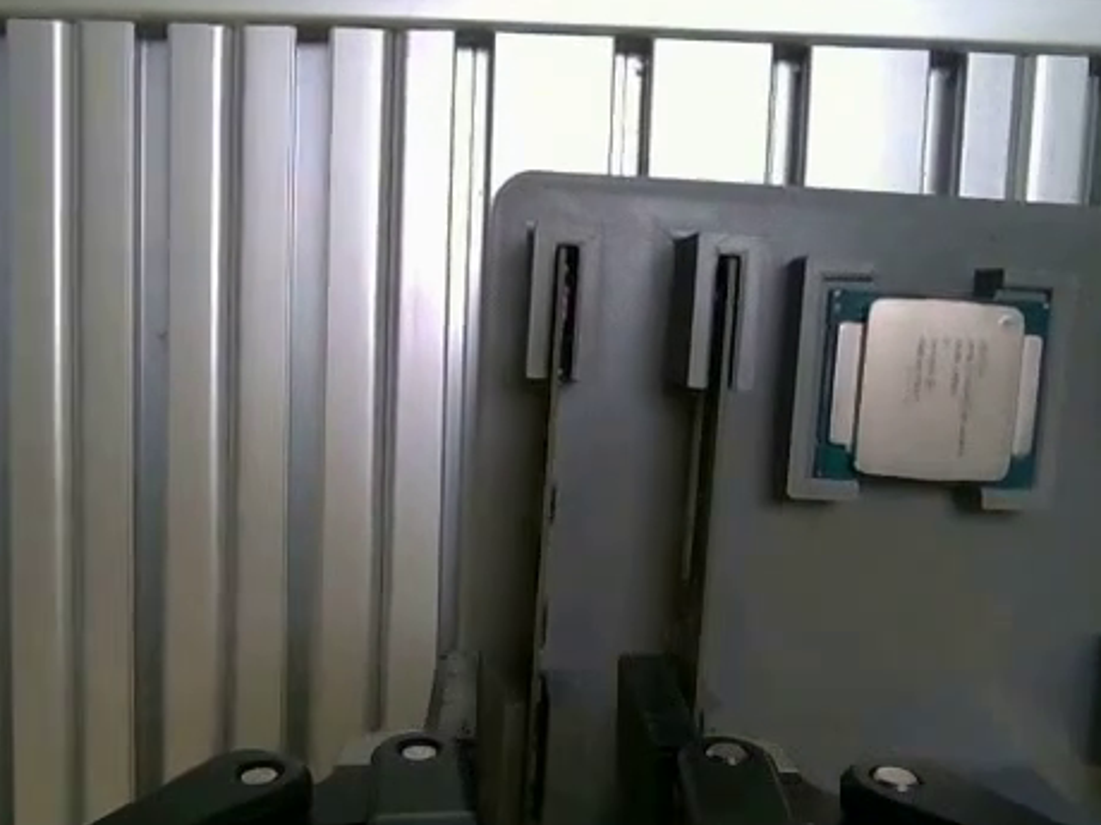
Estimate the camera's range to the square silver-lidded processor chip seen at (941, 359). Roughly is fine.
22 cm
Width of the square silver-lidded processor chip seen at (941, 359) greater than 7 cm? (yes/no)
No
